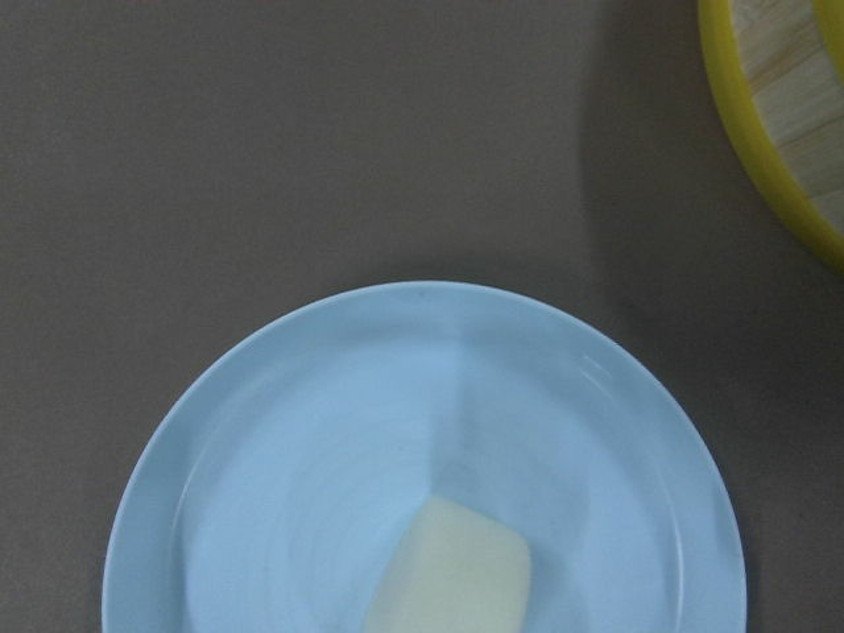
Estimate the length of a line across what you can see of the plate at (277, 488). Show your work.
Real size ≈ 16.2 cm
Edges: (141, 457), (710, 457)
Size in the image = 710 - 141 = 569 px
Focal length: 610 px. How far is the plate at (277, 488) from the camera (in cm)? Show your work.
Depth = focal length × real size / size in the image = 610 × 16.2 / 569 = 17.4 cm
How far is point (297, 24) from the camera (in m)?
0.200
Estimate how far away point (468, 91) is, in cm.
20.0
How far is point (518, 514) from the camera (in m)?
0.194
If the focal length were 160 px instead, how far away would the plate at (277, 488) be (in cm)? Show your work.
Depth = focal length × real size / size in the image = 160 × 16.2 / 569 = 4.6 cm
